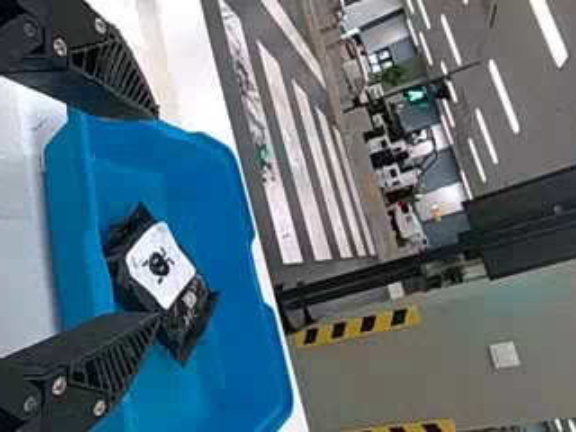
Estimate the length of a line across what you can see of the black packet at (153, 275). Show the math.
True span ≈ 13.2 cm
Opposite edges: (111, 227), (203, 334)
Span in the image = √((203 − 111)² + (334 − 227)²) = 141 px
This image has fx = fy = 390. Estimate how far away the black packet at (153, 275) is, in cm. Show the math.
Distance = focal length × true span / span in the image = 390 × 13.2 / 141 = 36.5 cm
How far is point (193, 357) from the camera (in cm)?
42.3
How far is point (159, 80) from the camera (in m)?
0.531
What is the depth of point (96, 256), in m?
0.266
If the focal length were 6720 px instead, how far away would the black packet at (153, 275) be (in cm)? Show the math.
Distance = focal length × true span / span in the image = 6720 × 13.2 / 141 = 629.1 cm
